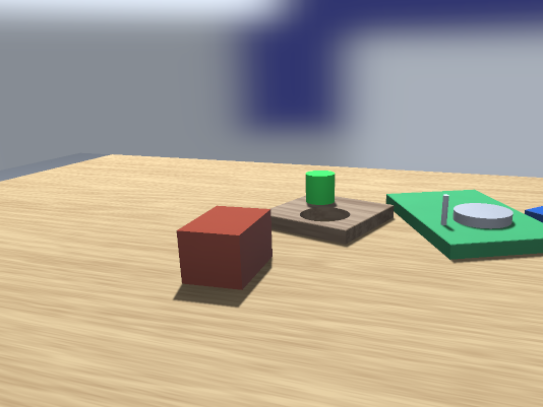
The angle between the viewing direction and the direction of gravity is 75°.
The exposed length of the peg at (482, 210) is 0.8 cm.
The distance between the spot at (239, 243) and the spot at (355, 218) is 13.4 cm.
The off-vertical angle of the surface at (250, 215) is 90°.
